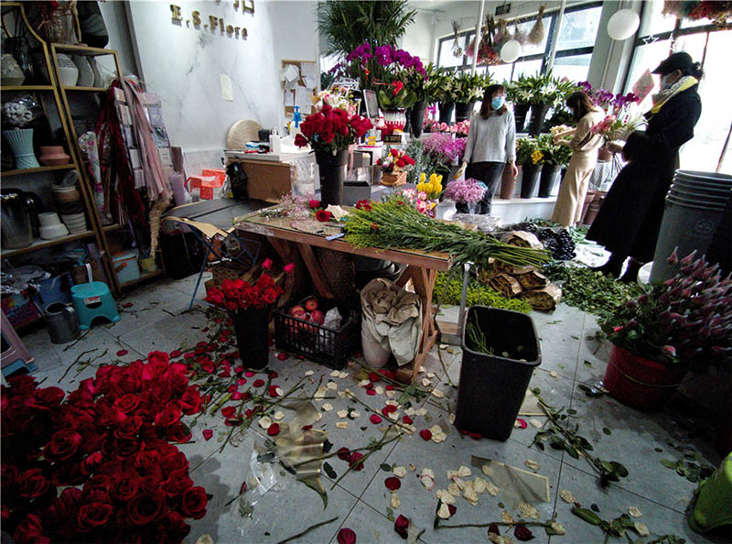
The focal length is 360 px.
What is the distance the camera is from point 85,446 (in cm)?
88

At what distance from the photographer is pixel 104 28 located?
2.57 m

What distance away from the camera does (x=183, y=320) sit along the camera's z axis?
2.68 meters

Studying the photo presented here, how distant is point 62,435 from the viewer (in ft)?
2.82

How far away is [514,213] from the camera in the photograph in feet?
16.1

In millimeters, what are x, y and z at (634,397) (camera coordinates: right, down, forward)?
(1423, 667, 1898)

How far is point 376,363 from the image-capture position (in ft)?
7.07

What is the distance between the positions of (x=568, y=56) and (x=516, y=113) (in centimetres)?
294

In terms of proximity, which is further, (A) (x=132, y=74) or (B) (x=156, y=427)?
(A) (x=132, y=74)

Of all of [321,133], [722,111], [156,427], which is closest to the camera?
[156,427]

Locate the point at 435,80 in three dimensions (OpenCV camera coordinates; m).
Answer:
(0.77, -2.13, 3.98)

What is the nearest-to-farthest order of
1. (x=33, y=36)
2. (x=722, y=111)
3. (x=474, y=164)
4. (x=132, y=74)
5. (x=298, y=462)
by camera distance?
(x=298, y=462), (x=33, y=36), (x=132, y=74), (x=474, y=164), (x=722, y=111)

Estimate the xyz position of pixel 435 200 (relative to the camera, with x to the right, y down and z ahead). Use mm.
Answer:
(523, -537, 2676)

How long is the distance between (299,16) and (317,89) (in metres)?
0.79

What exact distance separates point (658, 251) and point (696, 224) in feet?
0.92

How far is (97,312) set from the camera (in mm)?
2561

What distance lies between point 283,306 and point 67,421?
1.47 meters

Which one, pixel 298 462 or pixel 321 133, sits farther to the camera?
pixel 321 133

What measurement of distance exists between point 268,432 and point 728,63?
6.76m

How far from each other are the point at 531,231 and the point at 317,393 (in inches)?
114

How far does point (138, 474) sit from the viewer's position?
88 centimetres

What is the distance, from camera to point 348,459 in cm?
160

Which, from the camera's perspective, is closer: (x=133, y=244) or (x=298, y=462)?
(x=298, y=462)
